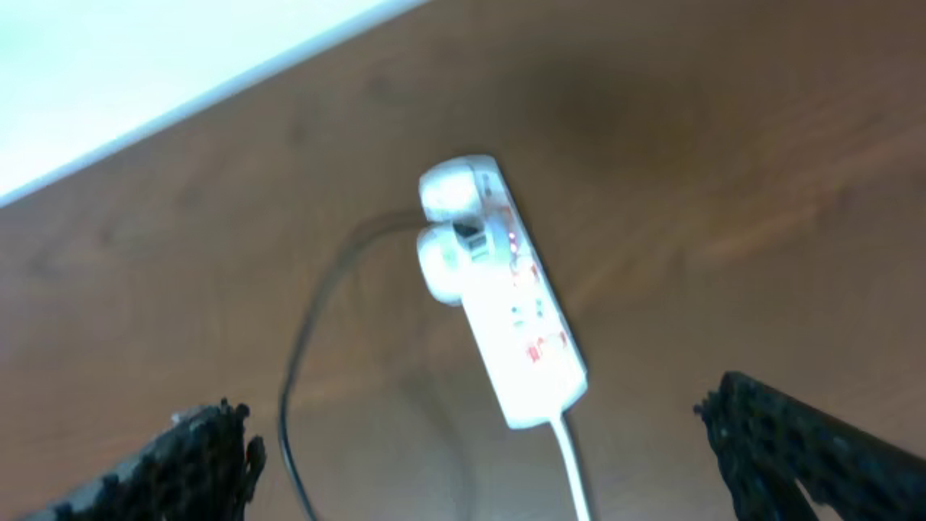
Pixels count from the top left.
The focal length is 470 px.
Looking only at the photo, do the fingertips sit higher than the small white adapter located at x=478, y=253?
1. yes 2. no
2
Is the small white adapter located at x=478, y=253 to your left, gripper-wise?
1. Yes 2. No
2
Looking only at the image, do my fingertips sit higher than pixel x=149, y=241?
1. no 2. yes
1
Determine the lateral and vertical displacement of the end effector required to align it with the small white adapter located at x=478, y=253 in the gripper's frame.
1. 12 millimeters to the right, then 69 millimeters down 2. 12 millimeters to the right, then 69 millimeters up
1
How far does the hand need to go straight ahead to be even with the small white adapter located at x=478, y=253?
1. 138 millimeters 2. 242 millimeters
2
